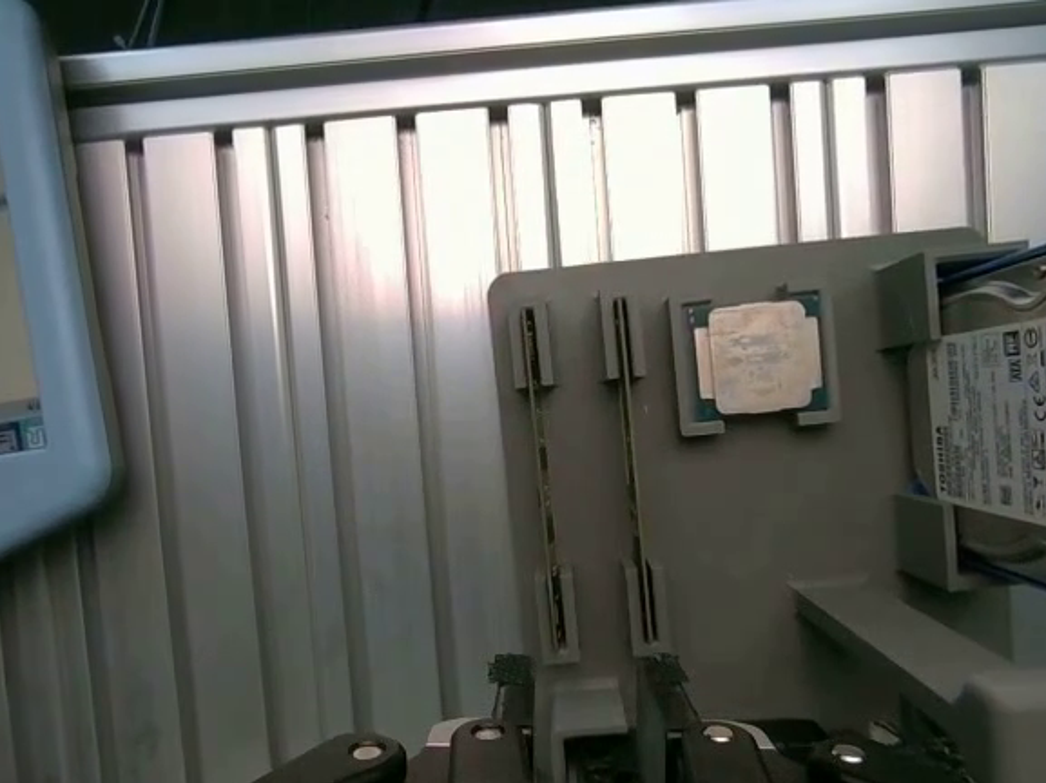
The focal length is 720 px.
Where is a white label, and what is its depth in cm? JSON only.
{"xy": [1016, 425], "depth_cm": 22.1}
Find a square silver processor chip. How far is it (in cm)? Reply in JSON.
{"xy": [758, 357], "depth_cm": 28.3}
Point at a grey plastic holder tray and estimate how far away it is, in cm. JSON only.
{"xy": [736, 542], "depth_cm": 29.8}
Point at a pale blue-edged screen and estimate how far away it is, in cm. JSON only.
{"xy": [11, 274], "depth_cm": 28.0}
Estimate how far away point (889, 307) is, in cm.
28.5
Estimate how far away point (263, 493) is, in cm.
31.2
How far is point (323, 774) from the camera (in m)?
0.090
